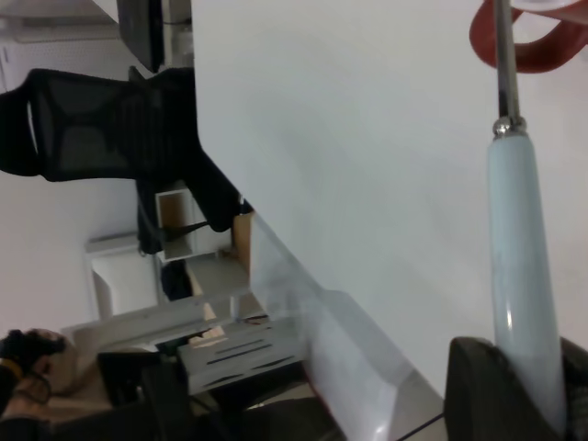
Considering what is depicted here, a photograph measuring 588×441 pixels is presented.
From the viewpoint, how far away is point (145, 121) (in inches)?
86.46

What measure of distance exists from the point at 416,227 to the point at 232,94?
35.3cm

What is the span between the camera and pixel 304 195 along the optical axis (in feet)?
1.739

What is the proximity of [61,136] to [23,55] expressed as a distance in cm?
72.9

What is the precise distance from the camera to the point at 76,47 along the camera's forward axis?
2.649m

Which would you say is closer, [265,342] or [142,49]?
[142,49]

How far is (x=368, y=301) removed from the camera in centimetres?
45.7

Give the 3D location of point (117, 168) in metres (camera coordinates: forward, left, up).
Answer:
(2.244, 0.687, 0.229)

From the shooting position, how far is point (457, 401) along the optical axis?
11.7 cm

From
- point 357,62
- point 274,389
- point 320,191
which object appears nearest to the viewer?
point 357,62

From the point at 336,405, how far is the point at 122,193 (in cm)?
215.1

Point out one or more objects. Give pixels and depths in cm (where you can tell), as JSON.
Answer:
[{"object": "red cup", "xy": [533, 50], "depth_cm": 23.0}, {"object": "black chair", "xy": [111, 120], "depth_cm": 217.3}, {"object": "blue spoon", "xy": [524, 266]}]

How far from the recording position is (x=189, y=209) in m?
2.985

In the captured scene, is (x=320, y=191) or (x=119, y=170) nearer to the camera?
(x=320, y=191)

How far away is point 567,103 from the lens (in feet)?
0.852

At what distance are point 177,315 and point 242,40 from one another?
1.140m

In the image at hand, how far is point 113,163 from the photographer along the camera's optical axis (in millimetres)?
2230

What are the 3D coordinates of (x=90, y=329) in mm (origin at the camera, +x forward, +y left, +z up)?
(1498, 528, -276)
